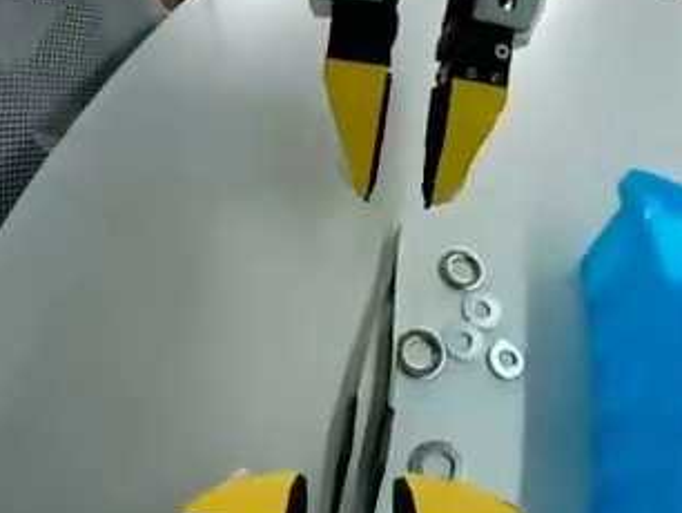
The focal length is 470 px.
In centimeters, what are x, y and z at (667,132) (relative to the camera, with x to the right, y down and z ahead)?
(23.3, -9.0, 27.1)

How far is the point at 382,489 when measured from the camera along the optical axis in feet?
0.448

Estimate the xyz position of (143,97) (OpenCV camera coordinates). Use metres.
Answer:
(-0.109, -0.088, 0.234)

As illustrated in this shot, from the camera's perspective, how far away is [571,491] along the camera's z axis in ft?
0.452

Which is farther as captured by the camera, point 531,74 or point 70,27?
point 531,74

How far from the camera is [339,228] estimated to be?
0.633ft

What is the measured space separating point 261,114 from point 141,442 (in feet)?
0.539

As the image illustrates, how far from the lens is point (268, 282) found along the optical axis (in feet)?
0.578

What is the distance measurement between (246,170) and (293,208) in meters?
0.031

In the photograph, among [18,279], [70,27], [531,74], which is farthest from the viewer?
[531,74]

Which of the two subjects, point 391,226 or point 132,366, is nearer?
point 132,366

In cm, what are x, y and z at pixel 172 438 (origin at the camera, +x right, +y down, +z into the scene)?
(-5.5, 5.9, 13.9)

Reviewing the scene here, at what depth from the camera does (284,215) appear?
0.638 feet

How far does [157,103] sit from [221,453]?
0.598ft

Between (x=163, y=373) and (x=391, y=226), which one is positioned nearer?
(x=163, y=373)

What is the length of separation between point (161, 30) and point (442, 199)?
0.234 meters

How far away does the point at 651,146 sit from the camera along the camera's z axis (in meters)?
0.258

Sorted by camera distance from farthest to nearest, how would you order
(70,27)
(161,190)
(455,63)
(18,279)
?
(70,27), (161,190), (18,279), (455,63)

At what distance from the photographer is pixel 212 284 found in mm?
173

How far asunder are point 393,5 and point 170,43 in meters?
0.188

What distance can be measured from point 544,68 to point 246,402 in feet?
0.944

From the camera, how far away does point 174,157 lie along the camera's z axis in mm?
209

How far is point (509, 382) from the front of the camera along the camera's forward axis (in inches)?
6.33
